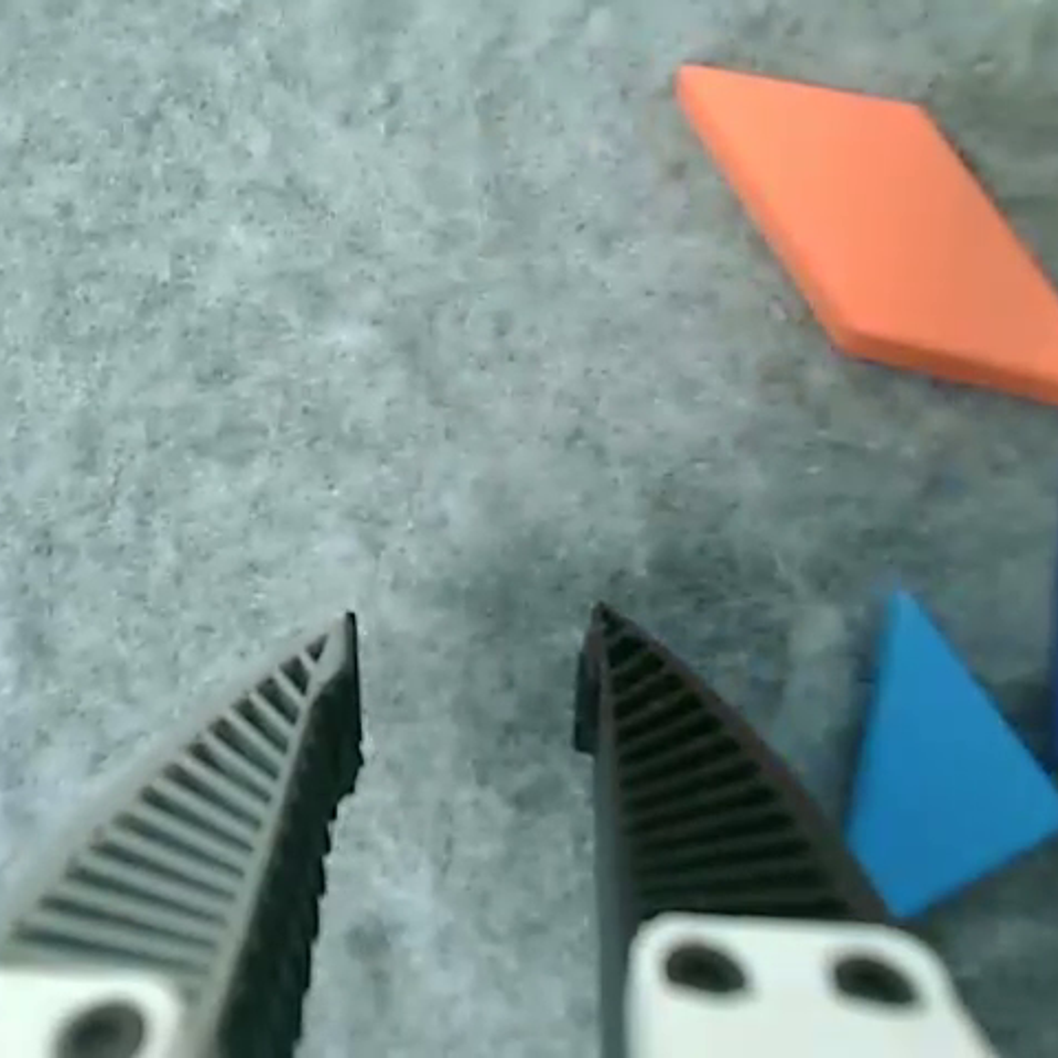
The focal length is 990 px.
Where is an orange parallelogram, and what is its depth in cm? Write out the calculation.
Location: (904, 258)
Opposite edges: (809, 299), (973, 180)
Apparent size = sqrt((973 - 809)**2 + (299 - 180)**2) = 203 px
Real size ~ 2.6 cm
Depth = focal length * real size / apparent size = 990 * 2.6 / 203 = 12.7 cm
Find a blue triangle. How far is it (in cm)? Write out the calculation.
Location: (953, 799)
Opposite edges: (854, 798), (990, 704)
Apparent size = sqrt((990 - 854)**2 + (798 - 704)**2) = 165 px
Real size ~ 2.1 cm
Depth = focal length * real size / apparent size = 990 * 2.1 / 165 = 12.6 cm
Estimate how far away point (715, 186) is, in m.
0.15
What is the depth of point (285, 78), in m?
0.17
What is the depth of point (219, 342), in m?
0.17
